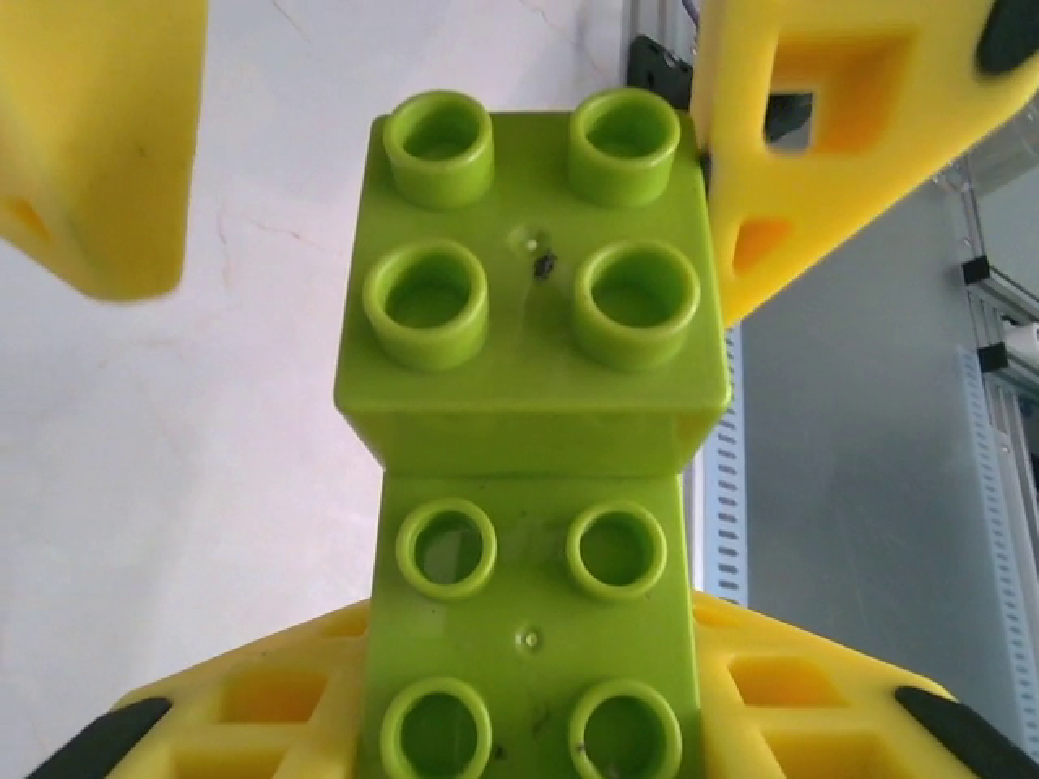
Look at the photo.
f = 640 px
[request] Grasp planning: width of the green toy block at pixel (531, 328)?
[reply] Roughly 3.2 centimeters.
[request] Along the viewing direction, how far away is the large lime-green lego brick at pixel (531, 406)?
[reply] Roughly 5.2 centimeters.
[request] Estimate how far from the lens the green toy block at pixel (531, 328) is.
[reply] Roughly 5.4 centimeters.
